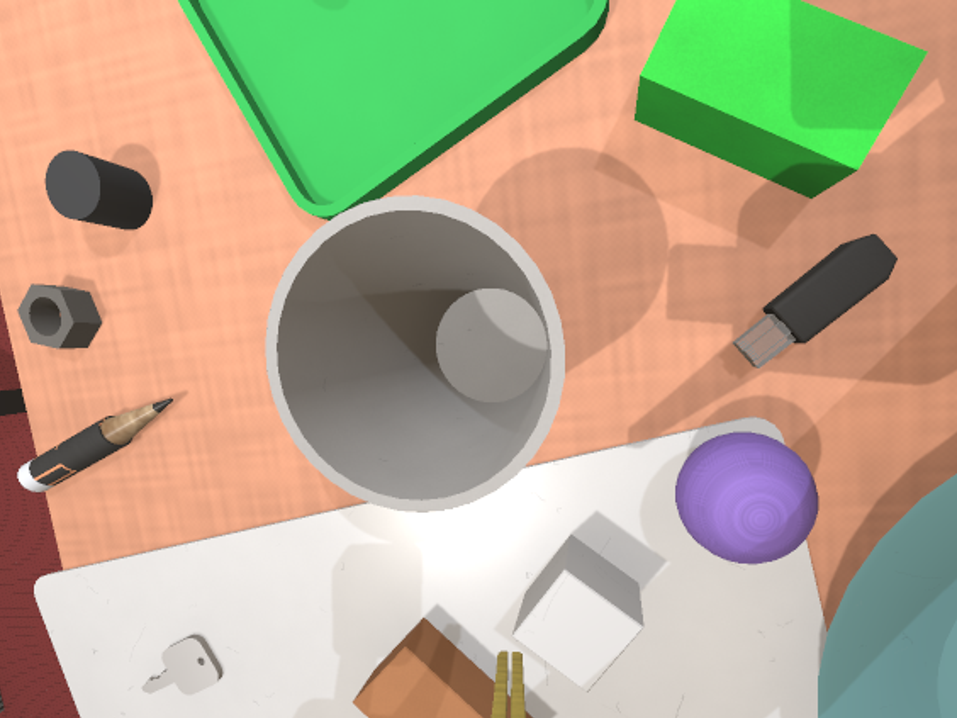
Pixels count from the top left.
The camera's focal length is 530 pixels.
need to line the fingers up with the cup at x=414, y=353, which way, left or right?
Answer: left
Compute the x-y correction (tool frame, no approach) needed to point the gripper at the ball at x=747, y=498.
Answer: right: 2.7 inches and up: 1.1 inches
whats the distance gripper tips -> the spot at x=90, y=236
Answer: 10.0 inches
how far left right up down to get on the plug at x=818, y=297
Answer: right: 3.9 inches and up: 3.4 inches
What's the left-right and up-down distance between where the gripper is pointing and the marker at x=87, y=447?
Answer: left: 7.4 inches and up: 1.1 inches
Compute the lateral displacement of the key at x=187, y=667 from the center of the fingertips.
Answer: left: 6.1 inches
